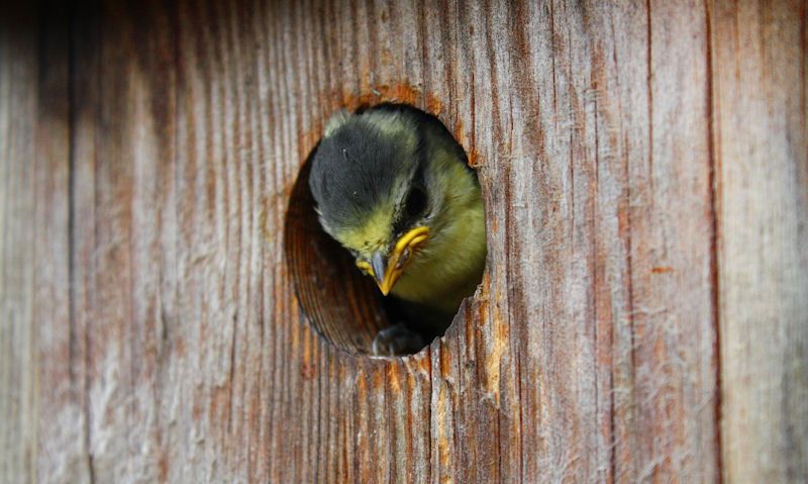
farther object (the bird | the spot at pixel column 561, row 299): the bird
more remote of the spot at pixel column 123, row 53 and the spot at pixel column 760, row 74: the spot at pixel column 123, row 53
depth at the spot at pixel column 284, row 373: 6.0in
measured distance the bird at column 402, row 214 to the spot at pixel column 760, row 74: 2.0in
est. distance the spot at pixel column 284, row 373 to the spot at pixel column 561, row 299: 1.4in
